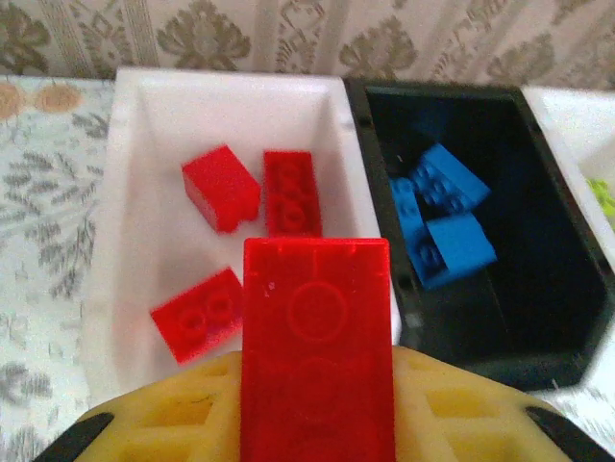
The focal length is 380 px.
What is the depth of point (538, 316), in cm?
21.8
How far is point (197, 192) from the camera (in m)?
0.223
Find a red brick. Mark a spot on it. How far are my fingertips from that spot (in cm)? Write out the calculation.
Where the fingertips would meet: pixel (318, 368), depth ≈ 9.4 cm
Red brick: pixel (317, 327), depth ≈ 7.9 cm
Forward = object depth − fingertip depth = 7.9 − 9.4 = -1.5 cm
Right of the fingertips ≈ 0.0 cm
Down from the fingertips ≈ -1.4 cm
Straight-line distance = √(forward² + right² + down²) = √((-1.5)² + 0.0² + (-1.4)²) = 2.1 cm
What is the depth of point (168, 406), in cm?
7.2
